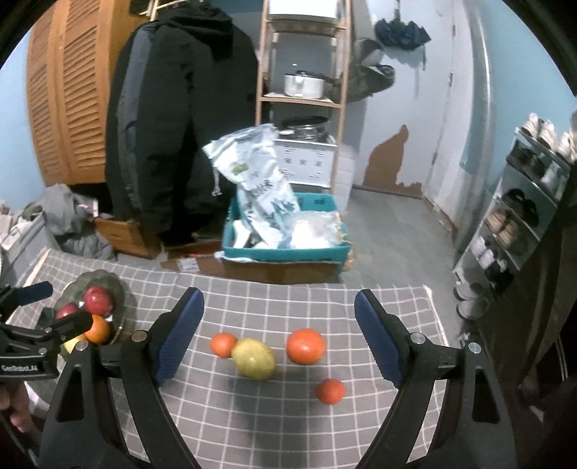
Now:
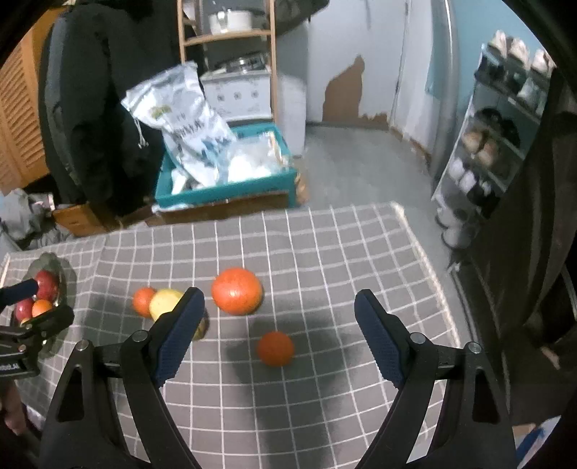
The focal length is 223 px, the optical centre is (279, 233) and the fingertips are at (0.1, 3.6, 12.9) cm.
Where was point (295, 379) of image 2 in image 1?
[341, 414]
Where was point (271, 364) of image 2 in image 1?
[326, 402]
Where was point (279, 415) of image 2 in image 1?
[326, 440]
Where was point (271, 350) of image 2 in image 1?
[328, 392]
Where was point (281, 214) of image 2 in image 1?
[340, 287]
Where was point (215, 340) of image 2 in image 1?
[280, 381]
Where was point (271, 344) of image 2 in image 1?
[329, 388]
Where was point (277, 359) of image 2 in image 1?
[332, 399]
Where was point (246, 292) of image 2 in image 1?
[315, 348]
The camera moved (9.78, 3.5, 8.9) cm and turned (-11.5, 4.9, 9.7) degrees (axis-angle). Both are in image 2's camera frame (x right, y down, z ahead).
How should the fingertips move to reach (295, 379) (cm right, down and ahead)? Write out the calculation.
In image 1: (341, 414)
Lens distortion: too large to triangulate
Depth by eye ~ 23.6 cm
Right of the camera ~ 2.1 cm
Down from the camera ~ 18.3 cm
Offset = (right, down, depth) - fingertips = (2.1, 18.3, 23.6) - (0.1, 3.6, 12.9) = (2.0, 14.7, 10.7) cm
Between the fingers? no
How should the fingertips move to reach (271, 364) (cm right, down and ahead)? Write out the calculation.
In image 1: (326, 402)
Lens distortion: too large to triangulate
Depth by eye ~ 23.2 cm
Right of the camera ~ -0.9 cm
Down from the camera ~ 15.5 cm
Offset = (right, down, depth) - fingertips = (-0.9, 15.5, 23.2) - (0.1, 3.6, 12.9) = (-1.0, 11.9, 10.3) cm
Between the fingers? no
